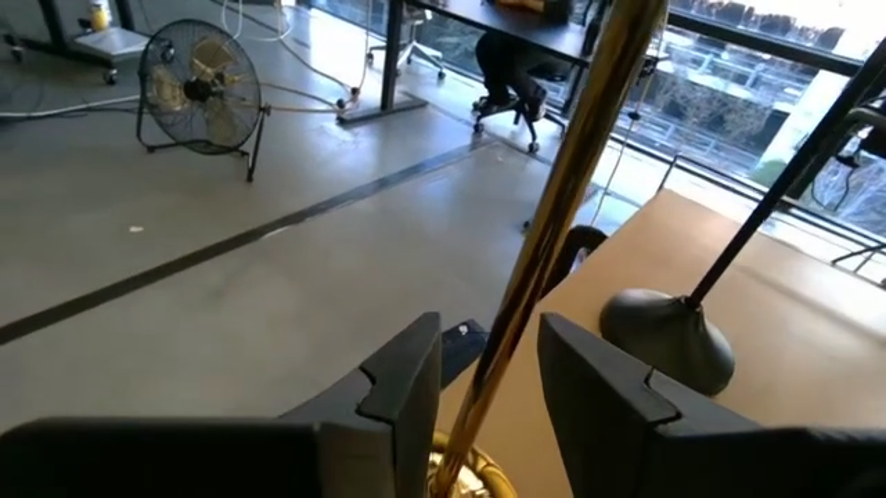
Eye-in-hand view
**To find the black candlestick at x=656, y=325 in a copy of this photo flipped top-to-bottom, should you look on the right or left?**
Right

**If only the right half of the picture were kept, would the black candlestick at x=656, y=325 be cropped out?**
No

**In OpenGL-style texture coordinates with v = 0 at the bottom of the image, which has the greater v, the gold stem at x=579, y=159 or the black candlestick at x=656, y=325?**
The gold stem

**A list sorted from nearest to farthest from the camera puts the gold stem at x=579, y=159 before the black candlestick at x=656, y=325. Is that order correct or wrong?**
Correct

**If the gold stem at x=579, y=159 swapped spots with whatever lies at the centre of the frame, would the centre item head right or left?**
Right

